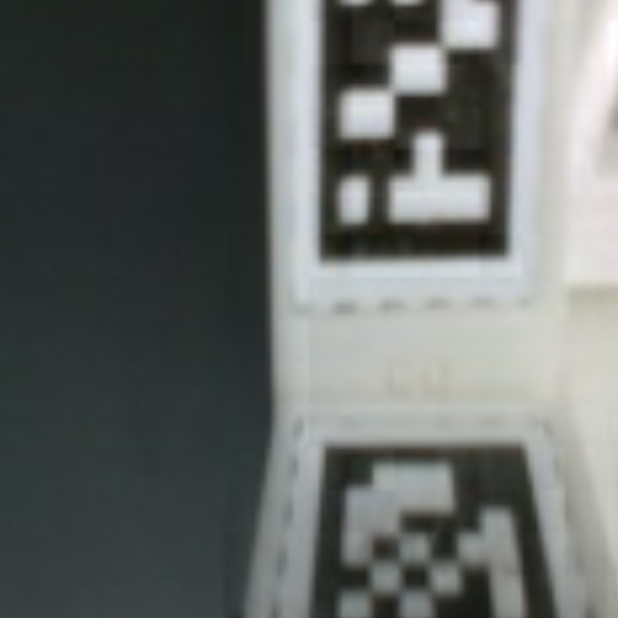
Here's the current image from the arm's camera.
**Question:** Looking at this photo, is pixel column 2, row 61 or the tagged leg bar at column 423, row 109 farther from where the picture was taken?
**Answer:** pixel column 2, row 61

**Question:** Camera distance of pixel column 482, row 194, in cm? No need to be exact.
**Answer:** I'd estimate 10 centimeters.

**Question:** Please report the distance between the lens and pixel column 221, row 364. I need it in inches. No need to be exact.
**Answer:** Somewhere near 8 inches.

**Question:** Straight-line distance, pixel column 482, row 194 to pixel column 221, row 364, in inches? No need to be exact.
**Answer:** 4 inches or so.

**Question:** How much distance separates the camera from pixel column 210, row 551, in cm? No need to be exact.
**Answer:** I'd estimate 20 centimeters.

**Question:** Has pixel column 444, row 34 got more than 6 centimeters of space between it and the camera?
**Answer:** Yes.

